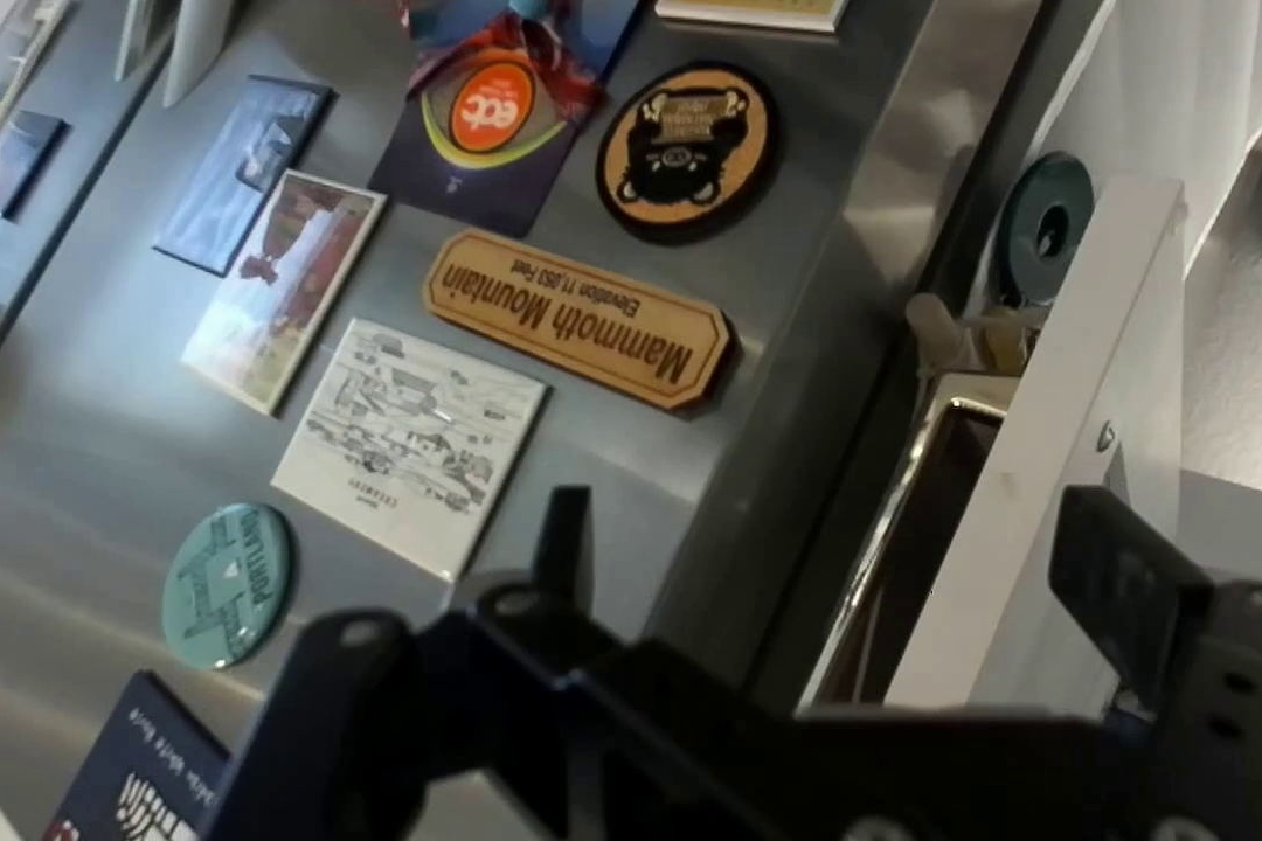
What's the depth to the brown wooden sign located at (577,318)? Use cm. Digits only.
25.1
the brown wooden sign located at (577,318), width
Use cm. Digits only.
3.1
